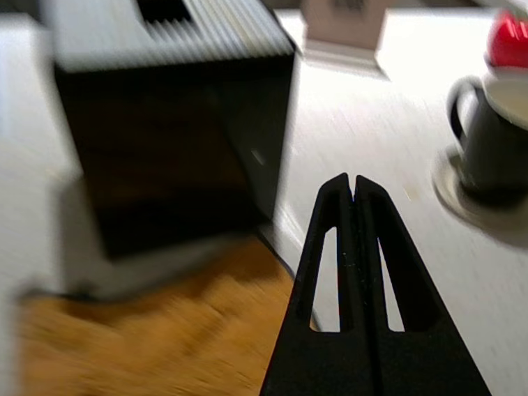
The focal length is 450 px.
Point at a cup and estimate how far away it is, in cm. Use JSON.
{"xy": [522, 134], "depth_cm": 35.2}
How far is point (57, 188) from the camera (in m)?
0.35
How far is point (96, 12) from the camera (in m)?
0.26
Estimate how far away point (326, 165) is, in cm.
43.3
